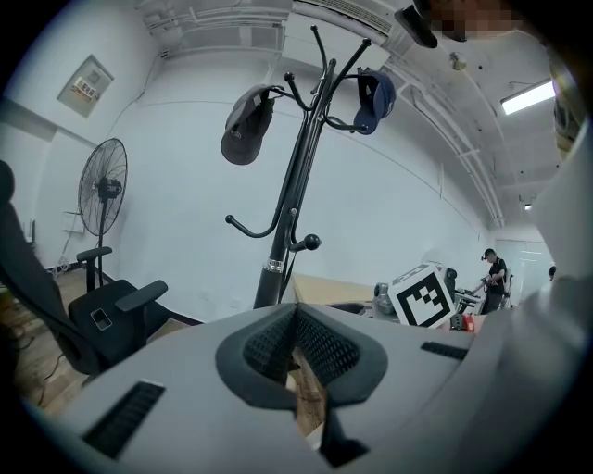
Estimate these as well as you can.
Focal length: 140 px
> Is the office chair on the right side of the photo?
No, the office chair is on the left side.
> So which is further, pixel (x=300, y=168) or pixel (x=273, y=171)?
pixel (x=273, y=171)
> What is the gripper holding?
The gripper does not appear to be holding anything.
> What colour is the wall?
White
